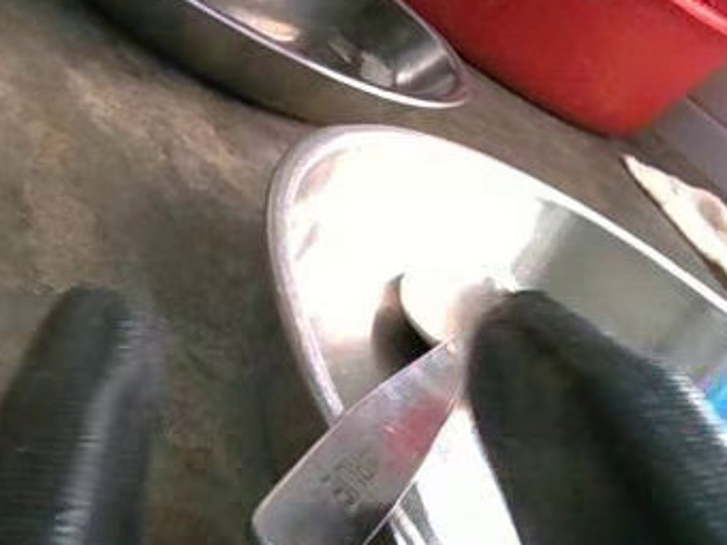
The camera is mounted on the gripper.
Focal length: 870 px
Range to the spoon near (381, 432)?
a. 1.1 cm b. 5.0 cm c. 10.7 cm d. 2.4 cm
c. 10.7 cm

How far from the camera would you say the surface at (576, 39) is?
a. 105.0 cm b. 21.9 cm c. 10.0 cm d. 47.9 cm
d. 47.9 cm

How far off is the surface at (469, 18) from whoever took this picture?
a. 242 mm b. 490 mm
b. 490 mm

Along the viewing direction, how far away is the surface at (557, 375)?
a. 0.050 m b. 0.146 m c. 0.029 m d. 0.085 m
d. 0.085 m

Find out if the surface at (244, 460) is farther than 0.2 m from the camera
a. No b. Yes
a. No

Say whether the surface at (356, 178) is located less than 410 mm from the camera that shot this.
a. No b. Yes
b. Yes

